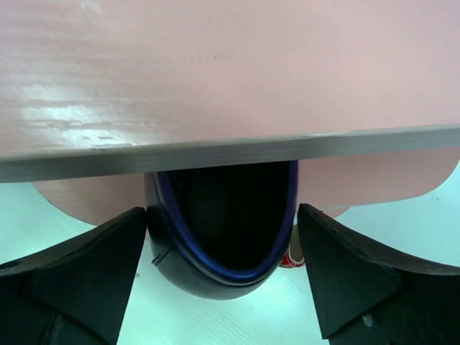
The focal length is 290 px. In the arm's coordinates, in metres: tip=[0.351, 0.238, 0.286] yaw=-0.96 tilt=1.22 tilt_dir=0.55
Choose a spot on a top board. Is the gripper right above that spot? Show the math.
Top board: pixel (230, 72)
Spot straight below the gripper: (221, 211)
Error right in the picture ≈ -0.011 m, ignoring height (the point only appears right of the landing spot because of the viewpoint)
Error up in the picture ≈ 0.007 m
Picture right, in the arm's axes = (cos(yaw), sin(yaw)) = (cos(-0.96), sin(-0.96)) = (0.574, -0.819)
Picture up, in the arm's axes = (-sin(yaw), cos(yaw)) = (0.819, 0.574)
Move = error right × picture right + error up × picture up = -0.011 × (0.574, -0.819) + 0.007 × (0.819, 0.574) = (-0.001, 0.013) m
Target = tip + move = (0.351, 0.238) + (-0.001, 0.013) = (0.350, 0.251) m
Length of the move = √((-0.001)² + 0.013²) = 0.013 m
Lined up (within 0.02 m)? 0.013 < 0.02, so yes
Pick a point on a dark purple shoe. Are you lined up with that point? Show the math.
Dark purple shoe: pixel (215, 266)
Spot straight below the gripper: (221, 211)
Error right in the picture ≈ -0.006 m
Error up in the picture ≈ -0.028 m
Picture right, in the arm's axes = (cos(yaw), sin(yaw)) = (cos(-0.96), sin(-0.96)) = (0.574, -0.819)
Picture up, in the arm's axes = (-sin(yaw), cos(yaw)) = (0.819, 0.574)
Move = error right × picture right + error up × picture up = -0.006 × (0.574, -0.819) + (-0.028) × (0.819, 0.574) = (-0.026, -0.011) m
Target = tip + move = (0.351, 0.238) + (-0.026, -0.011) = (0.325, 0.227) m
Length of the move = √((-0.026)² + (-0.011)²) = 0.028 m
Lined up (within 0.02 m)? 0.028 ≥ 0.02, so no
